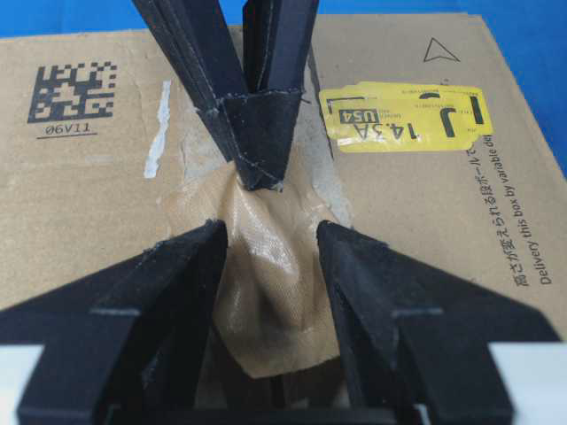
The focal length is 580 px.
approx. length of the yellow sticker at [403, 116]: 6.3 centimetres.
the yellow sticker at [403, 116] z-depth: 20.4 centimetres.
